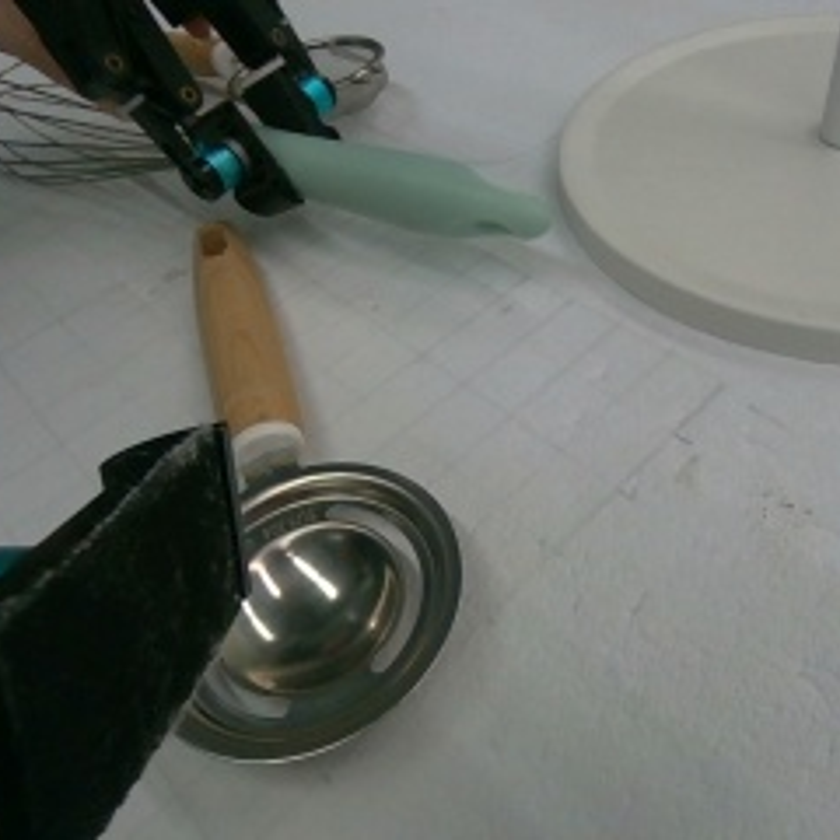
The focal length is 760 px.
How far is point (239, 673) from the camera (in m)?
0.16
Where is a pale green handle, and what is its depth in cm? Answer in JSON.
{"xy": [414, 190], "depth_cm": 24.8}
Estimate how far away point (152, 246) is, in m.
0.29
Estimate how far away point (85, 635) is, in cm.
6.2
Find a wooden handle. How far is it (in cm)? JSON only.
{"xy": [250, 376], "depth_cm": 20.8}
